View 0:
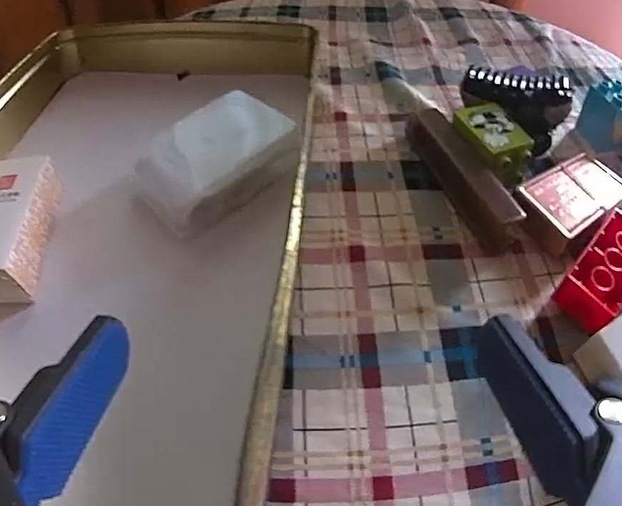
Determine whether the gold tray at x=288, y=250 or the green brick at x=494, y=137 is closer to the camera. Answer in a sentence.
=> Between the gold tray at x=288, y=250 and the green brick at x=494, y=137, the lens is nearest to the gold tray.
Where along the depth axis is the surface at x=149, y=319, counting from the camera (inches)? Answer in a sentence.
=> The surface at x=149, y=319 appears at a camera distance of 6.7 inches.
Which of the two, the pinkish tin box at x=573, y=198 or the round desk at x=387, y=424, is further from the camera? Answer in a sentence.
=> Of the pinkish tin box at x=573, y=198 and the round desk at x=387, y=424, the camera is farther from the pinkish tin box.
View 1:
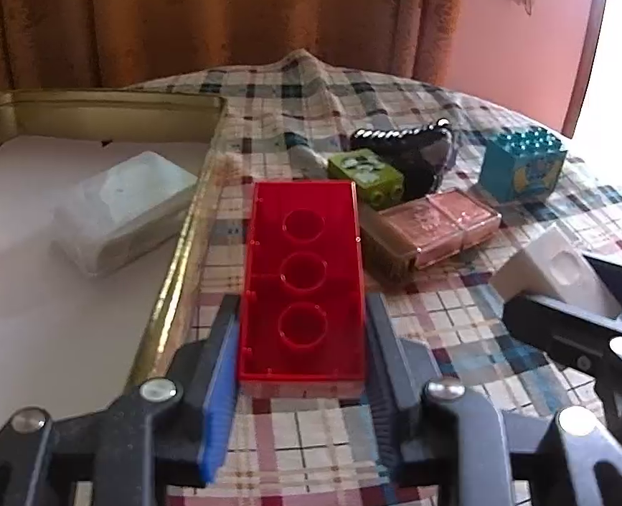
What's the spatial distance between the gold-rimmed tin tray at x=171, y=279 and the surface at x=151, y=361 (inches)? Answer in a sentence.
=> As the crow flies, the gold-rimmed tin tray at x=171, y=279 to the surface at x=151, y=361 is 1.3 inches.
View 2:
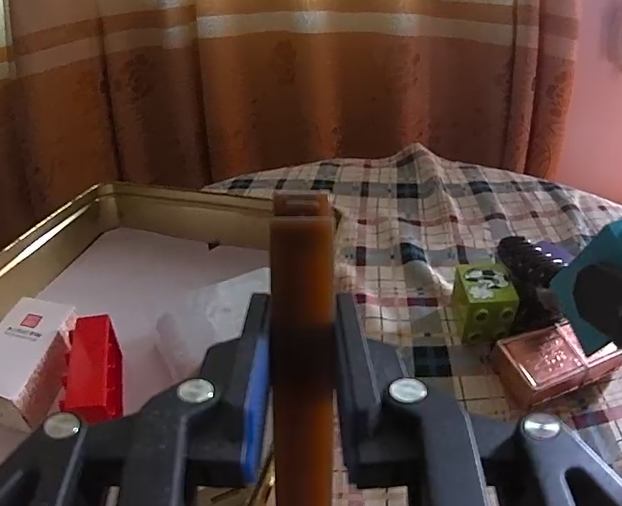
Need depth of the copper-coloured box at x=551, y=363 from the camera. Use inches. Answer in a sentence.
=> The copper-coloured box at x=551, y=363 has a depth from the camera of 7.8 inches.
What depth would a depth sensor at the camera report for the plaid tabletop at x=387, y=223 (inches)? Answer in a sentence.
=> The plaid tabletop at x=387, y=223 appears at a camera distance of 14.3 inches.
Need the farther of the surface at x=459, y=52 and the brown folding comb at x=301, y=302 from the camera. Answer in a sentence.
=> Of the surface at x=459, y=52 and the brown folding comb at x=301, y=302, the one sitting further away is the surface at x=459, y=52.
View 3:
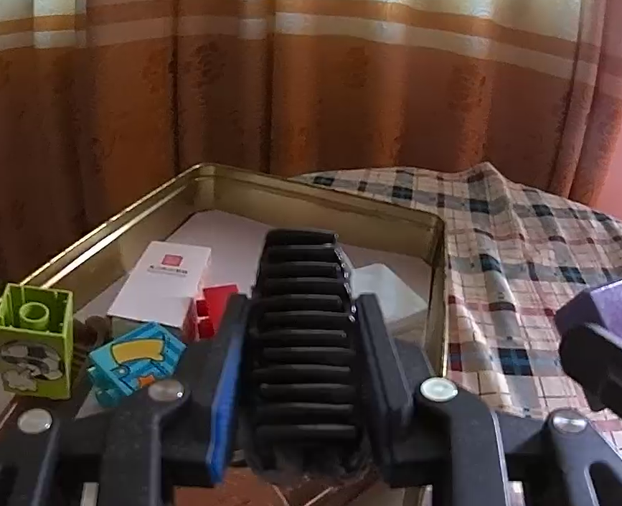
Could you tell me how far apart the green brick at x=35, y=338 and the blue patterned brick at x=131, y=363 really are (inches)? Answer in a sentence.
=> The distance of the green brick at x=35, y=338 from the blue patterned brick at x=131, y=363 is about 1.7 inches.
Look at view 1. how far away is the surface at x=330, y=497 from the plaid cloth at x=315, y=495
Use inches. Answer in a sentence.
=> The Euclidean distance from the plaid cloth at x=315, y=495 to the surface at x=330, y=497 measures 0.2 inches.
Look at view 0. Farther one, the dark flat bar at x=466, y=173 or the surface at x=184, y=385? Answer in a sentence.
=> Between the dark flat bar at x=466, y=173 and the surface at x=184, y=385, the more distant from the lens is the dark flat bar at x=466, y=173.
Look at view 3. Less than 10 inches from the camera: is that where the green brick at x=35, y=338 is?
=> yes
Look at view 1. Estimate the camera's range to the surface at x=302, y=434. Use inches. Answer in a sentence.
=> The surface at x=302, y=434 is at a depth of 6.3 inches.
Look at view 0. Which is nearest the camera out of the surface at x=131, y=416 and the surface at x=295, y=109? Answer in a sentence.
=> Of the surface at x=295, y=109 and the surface at x=131, y=416, the one nearer the lens is the surface at x=131, y=416.
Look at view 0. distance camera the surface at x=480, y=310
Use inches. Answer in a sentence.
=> Judging by eye, the surface at x=480, y=310 is 7.2 inches from the camera.
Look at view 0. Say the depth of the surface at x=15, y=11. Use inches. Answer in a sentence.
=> The distance between the camera and the surface at x=15, y=11 comes out to 18.8 inches.
